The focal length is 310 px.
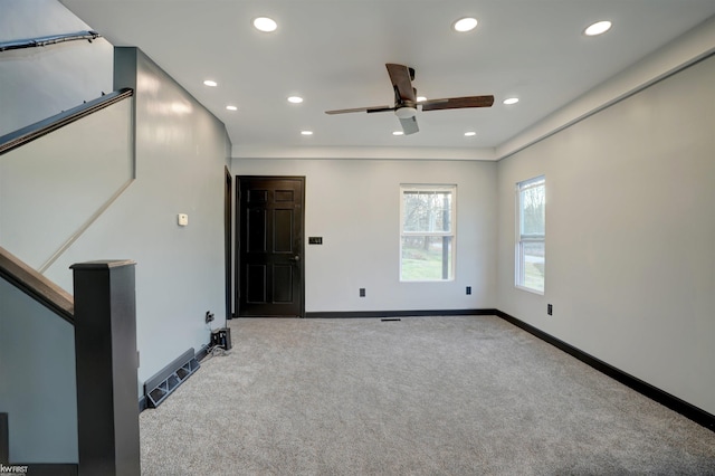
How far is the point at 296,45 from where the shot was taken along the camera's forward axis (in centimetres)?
212

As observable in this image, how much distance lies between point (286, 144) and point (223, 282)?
2.12 m

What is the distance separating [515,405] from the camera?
2250 millimetres

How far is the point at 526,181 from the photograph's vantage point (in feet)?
13.4

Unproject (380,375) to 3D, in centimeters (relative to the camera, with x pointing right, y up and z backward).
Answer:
(20, -122, -274)

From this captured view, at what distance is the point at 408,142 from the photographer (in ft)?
14.5

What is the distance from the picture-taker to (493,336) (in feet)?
12.5

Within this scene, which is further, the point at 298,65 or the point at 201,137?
the point at 201,137

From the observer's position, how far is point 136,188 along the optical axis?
2.17m

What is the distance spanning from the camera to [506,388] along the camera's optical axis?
251cm

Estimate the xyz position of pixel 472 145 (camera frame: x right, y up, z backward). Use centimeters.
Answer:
(170, 137, -461)

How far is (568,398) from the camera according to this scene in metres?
2.35

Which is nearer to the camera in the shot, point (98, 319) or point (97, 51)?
point (98, 319)

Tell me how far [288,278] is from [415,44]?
11.5ft

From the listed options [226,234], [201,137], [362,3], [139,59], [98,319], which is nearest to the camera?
[98,319]

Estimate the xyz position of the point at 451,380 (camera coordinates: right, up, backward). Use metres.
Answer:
(0.81, -1.22, -2.65)

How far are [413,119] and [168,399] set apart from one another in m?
2.91

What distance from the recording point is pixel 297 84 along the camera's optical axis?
2703mm

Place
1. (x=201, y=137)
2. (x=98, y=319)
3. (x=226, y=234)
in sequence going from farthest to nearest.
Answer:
(x=226, y=234) > (x=201, y=137) > (x=98, y=319)

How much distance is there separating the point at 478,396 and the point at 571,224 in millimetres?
2056

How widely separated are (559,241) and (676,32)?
198 centimetres

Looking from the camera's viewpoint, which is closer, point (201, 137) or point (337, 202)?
point (201, 137)

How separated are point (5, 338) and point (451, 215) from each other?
4.69 meters
